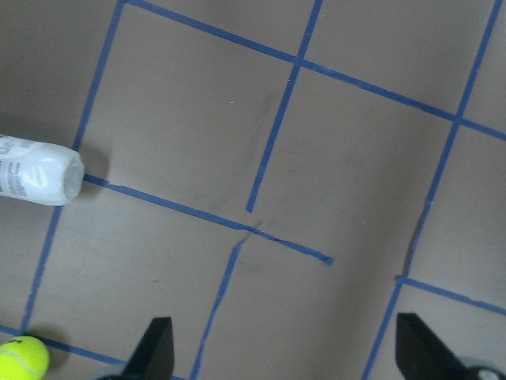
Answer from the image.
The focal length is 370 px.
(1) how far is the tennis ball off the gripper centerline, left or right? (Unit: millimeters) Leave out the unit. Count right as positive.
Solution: -304
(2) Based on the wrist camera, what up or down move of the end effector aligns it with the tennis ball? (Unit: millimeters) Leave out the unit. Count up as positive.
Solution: -180
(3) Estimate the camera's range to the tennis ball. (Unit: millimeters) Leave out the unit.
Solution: 459
